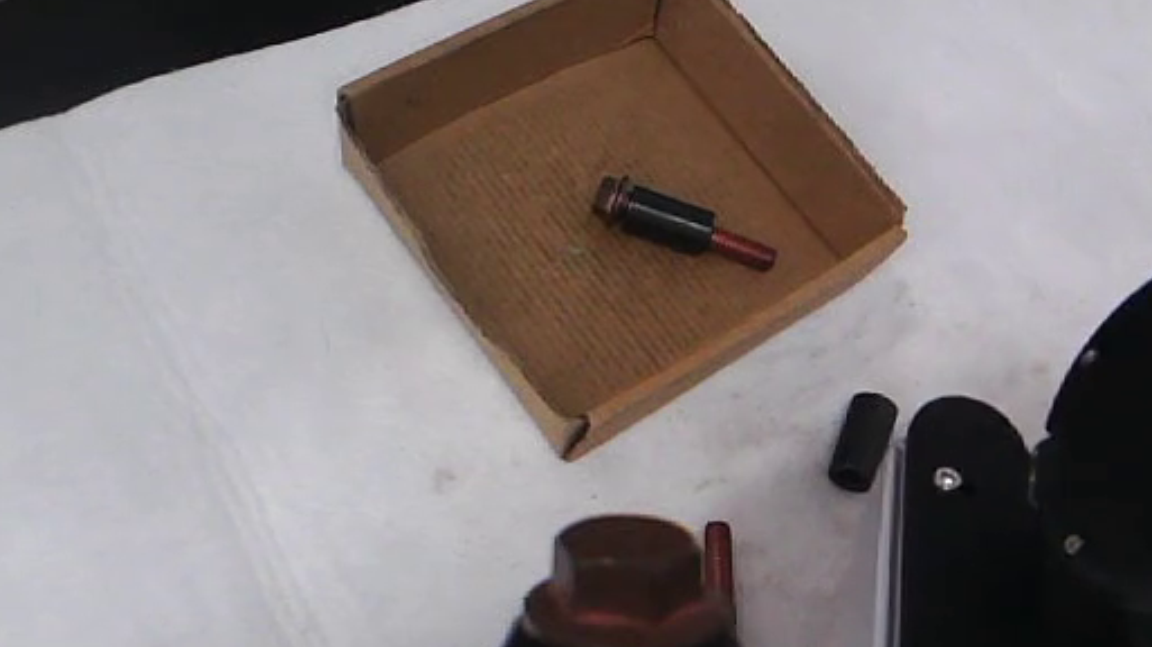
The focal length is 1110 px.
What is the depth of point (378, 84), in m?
0.397
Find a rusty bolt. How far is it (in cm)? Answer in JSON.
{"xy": [629, 582], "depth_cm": 10.0}
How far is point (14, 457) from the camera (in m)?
0.359
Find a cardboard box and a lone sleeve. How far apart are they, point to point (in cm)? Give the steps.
Cardboard box: pixel (492, 228), depth ≈ 42.7 cm
Lone sleeve: pixel (865, 441), depth ≈ 40.2 cm
Gap across the image ≈ 16.0 cm
Depth gap = 42.7 - 40.2 = 2.5 cm
Straight-line distance = √(gap across the image² + depth gap²) = √(16.0² + 2.5²) = 16.2 cm
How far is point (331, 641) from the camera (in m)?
0.352
